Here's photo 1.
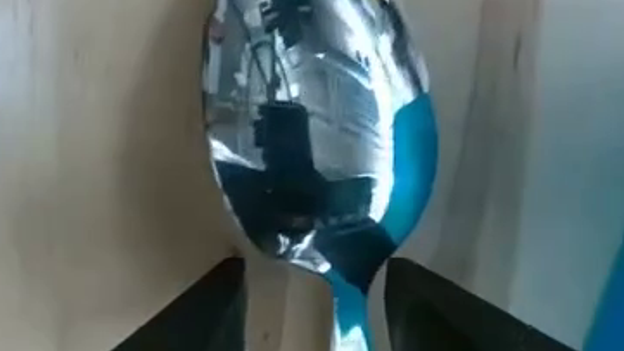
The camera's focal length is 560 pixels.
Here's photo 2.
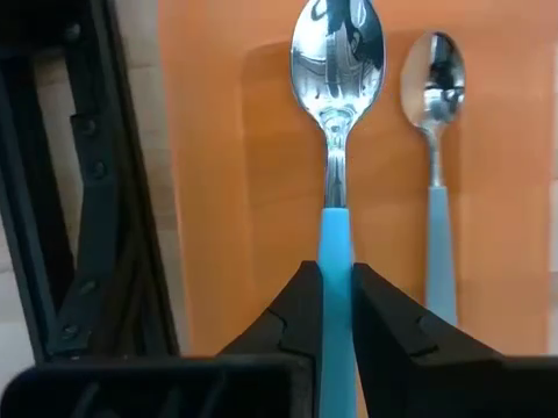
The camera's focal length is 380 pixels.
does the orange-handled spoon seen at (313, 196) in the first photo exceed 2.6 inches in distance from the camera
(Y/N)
Y
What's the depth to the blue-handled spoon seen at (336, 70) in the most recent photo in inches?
4.4 inches
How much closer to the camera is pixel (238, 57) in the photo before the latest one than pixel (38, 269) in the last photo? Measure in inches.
4.9 inches
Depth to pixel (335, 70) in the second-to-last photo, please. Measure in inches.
3.4 inches
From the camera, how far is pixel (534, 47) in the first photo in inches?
4.6 inches
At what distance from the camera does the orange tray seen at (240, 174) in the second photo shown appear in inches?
7.9 inches
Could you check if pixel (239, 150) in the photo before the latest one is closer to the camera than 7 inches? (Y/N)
Y
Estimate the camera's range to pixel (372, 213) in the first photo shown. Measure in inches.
3.6 inches
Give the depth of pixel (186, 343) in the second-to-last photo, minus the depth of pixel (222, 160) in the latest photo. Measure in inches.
-5.2 inches
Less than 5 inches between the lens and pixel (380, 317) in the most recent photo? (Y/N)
Y
